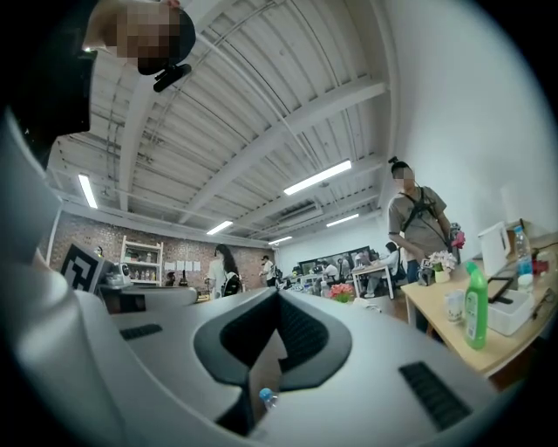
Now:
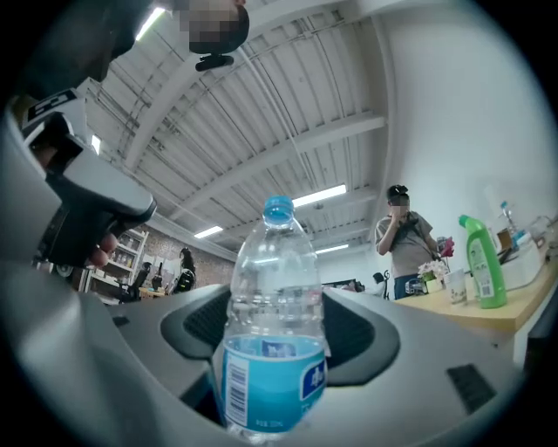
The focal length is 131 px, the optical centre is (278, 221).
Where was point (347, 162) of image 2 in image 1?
[348, 133]
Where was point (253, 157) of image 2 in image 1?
[246, 146]
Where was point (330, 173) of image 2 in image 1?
[332, 146]
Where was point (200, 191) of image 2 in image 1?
[202, 191]
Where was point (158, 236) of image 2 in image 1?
[172, 242]
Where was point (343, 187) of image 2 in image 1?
[348, 162]
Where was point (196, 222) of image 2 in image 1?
[205, 220]
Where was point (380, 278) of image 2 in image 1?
[393, 247]
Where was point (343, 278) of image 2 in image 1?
[356, 246]
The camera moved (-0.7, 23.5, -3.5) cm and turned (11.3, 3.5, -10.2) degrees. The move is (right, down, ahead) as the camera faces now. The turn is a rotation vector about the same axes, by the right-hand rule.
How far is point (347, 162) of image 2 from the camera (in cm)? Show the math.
In image 1: (348, 133)
Lens distortion: too large to triangulate
Depth ~ 232.4 cm
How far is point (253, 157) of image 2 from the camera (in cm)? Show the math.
In image 1: (246, 146)
Lens distortion: too large to triangulate
Depth ~ 219.3 cm
